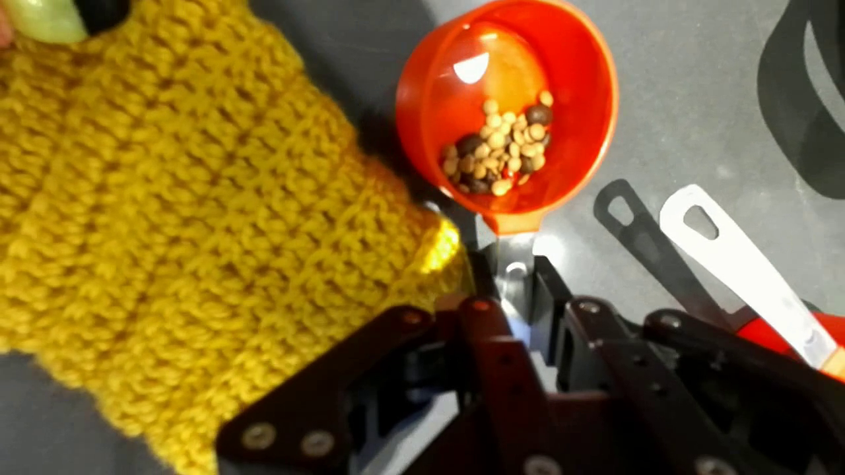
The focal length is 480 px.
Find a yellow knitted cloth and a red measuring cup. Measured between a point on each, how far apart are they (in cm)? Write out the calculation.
Yellow knitted cloth: at (164, 198), depth ~ 13.2 cm
Red measuring cup: at (587, 93), depth ~ 14.8 cm
Gap across the image ~ 12.5 cm
Depth gap = 14.8 - 13.2 = 1.6 cm
Distance = sqrt(gap across the image**2 + depth gap**2) = sqrt(12.5**2 + 1.6**2) = 12.6 cm
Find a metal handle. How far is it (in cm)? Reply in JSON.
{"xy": [515, 260], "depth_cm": 15.3}
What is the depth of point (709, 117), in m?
0.207
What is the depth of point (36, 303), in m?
0.134
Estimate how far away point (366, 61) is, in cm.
17.2
